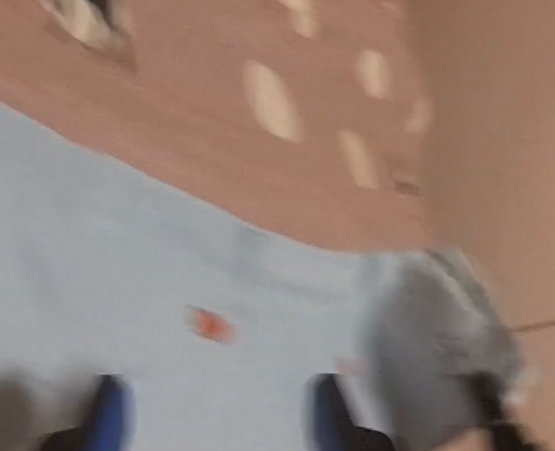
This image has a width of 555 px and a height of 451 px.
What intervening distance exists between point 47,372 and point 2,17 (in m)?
0.14

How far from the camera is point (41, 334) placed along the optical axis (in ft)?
0.51

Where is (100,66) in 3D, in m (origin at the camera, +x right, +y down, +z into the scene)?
(-0.084, -0.077, 0.236)

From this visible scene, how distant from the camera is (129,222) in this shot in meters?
0.21

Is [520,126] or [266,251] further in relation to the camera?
[520,126]

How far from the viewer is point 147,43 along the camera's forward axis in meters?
0.28

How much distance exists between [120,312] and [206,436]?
0.227 ft

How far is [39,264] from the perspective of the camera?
0.537 feet

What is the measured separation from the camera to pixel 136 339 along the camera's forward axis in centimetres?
19.6

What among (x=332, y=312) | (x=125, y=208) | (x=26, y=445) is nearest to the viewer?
(x=26, y=445)

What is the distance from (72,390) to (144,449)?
40 mm

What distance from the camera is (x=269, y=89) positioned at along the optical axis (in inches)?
16.22

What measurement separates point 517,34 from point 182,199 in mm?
1304

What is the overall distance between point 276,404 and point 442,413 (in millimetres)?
131

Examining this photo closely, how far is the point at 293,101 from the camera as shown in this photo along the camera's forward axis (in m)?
0.45

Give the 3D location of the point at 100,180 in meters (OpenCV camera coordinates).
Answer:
(-0.069, -0.018, 0.199)

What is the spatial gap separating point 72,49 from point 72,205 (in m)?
0.09

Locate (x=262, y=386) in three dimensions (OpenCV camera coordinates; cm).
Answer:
(-0.7, 8.4, 26.6)

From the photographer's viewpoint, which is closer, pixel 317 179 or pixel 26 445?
pixel 26 445

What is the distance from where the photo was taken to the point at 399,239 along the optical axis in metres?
0.64

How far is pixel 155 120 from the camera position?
26.5 cm

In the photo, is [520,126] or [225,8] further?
[520,126]

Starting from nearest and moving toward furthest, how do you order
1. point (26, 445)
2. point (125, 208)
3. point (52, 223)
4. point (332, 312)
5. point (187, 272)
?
1. point (26, 445)
2. point (52, 223)
3. point (125, 208)
4. point (187, 272)
5. point (332, 312)
